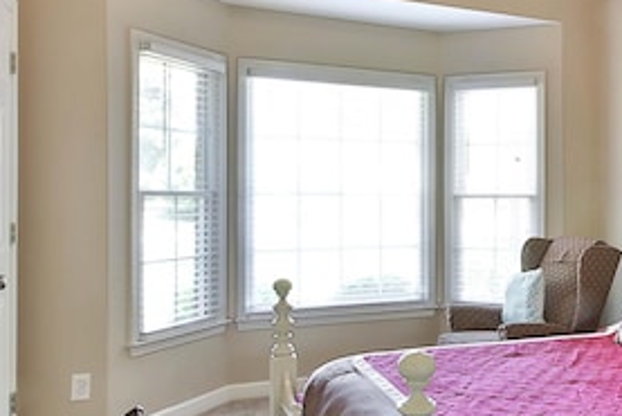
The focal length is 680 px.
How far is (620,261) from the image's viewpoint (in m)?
4.03

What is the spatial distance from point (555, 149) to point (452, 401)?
2.56 meters

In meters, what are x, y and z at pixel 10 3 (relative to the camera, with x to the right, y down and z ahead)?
(-1.24, -0.88, 3.34)

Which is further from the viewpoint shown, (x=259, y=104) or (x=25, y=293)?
(x=259, y=104)

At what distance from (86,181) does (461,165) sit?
2.30 metres

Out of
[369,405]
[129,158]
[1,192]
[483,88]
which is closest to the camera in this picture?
[369,405]

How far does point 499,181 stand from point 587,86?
864 mm

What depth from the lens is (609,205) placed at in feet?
13.7

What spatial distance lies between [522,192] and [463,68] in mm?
949

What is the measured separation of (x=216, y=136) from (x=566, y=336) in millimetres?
2372

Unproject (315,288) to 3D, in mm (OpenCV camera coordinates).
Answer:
(62, 528, 4575)

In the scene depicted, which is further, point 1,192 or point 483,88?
point 483,88

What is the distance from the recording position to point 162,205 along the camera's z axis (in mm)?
4043

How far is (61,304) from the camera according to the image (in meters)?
3.67

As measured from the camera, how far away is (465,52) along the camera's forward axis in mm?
4606

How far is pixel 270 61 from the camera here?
14.6ft

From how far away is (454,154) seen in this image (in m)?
4.66

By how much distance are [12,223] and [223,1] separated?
5.75 ft

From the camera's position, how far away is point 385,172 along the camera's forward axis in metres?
4.68

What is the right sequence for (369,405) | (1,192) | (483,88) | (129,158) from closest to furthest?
(369,405) → (1,192) → (129,158) → (483,88)

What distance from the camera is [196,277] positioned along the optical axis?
4.27 m

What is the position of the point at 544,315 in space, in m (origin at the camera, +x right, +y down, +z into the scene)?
(1.37, 0.63, 3.82)
